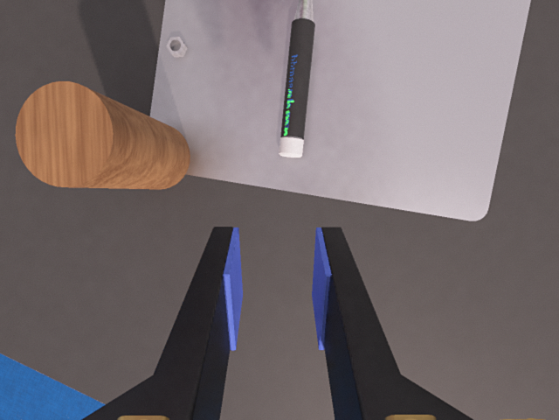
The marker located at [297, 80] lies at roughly 18 cm from the camera.
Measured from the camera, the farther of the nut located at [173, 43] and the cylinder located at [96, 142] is the nut.
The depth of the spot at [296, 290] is 20 cm.
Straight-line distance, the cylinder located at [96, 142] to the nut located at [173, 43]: 10 cm.
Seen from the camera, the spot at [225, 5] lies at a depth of 20 cm.
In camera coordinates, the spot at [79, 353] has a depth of 22 cm.
